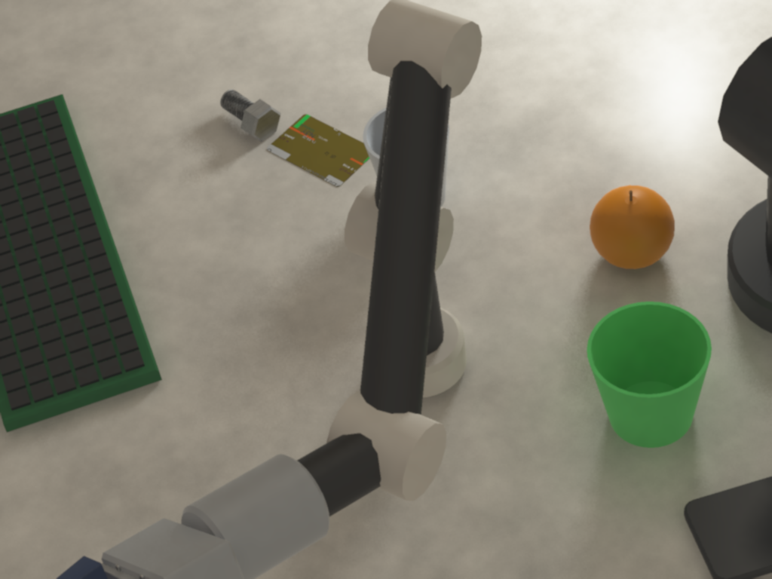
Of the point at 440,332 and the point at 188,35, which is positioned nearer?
the point at 440,332

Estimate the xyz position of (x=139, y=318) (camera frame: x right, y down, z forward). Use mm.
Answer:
(-203, 24, 1658)

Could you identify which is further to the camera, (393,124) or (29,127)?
(29,127)

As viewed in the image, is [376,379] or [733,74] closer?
[376,379]

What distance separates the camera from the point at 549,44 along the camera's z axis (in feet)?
6.024

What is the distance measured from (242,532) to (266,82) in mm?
680

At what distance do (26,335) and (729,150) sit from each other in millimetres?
613

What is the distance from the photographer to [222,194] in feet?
5.774

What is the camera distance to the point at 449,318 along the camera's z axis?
5.216 ft

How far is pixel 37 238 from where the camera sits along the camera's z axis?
172.7 cm

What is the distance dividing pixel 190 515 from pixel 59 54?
752 millimetres

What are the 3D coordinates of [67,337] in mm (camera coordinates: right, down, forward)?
(-260, 39, 1649)

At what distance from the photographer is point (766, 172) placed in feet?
4.911

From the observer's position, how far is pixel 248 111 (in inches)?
70.06

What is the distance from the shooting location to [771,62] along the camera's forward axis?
147.2 cm

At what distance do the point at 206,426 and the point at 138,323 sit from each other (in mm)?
118

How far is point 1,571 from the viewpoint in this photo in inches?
59.99
